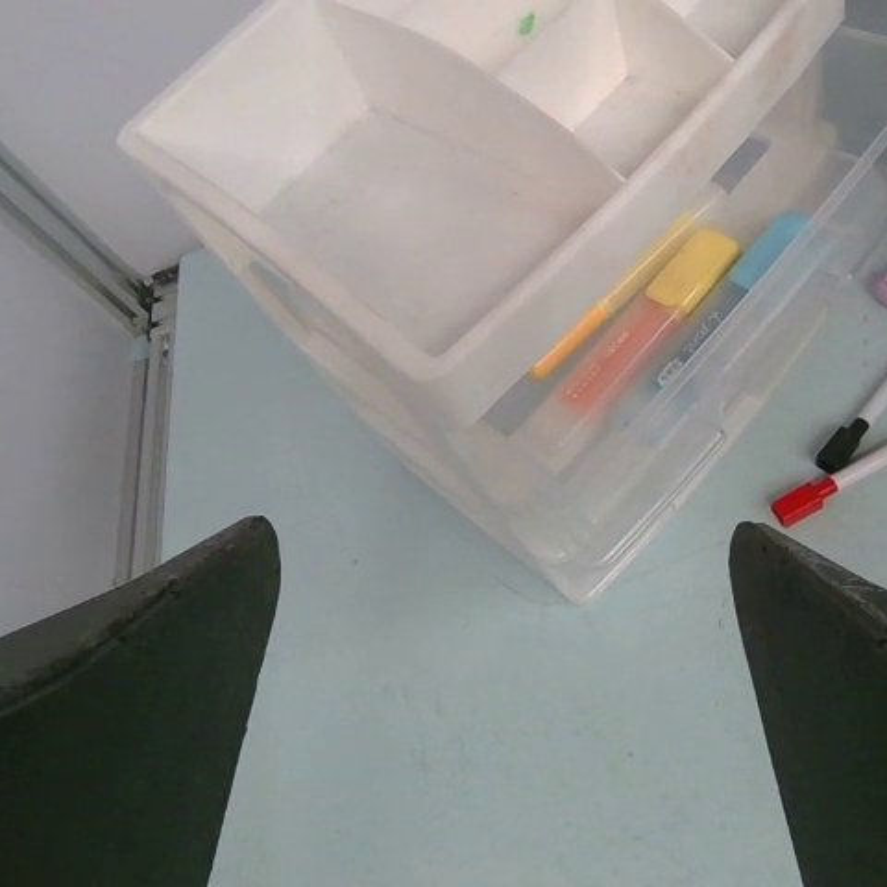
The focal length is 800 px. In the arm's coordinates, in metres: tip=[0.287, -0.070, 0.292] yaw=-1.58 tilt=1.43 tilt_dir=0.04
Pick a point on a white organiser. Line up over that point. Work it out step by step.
White organiser: pixel (429, 157)
Spot straight below the gripper: (677, 774)
Offset right in the picture ≈ -0.053 m
Offset up in the picture ≈ 0.210 m
Picture right, in the arm's axes = (cos(yaw), sin(yaw)) = (cos(-1.58), sin(-1.58)) = (-0.009, -1.000)
Picture up, in the arm's axes = (-sin(yaw), cos(yaw)) = (1.000, -0.009)
Move = offset right × picture right + offset up × picture up = -0.053 × (-0.009, -1.000) + 0.210 × (1.000, -0.009) = (0.210, 0.051) m
Target = tip + move = (0.287, -0.070) + (0.210, 0.051) = (0.497, -0.019) m
Distance to move = √(0.210² + 0.051²) = 0.216 m
Lined up before moving (within 0.02 m)? 0.216 ≥ 0.02, so no
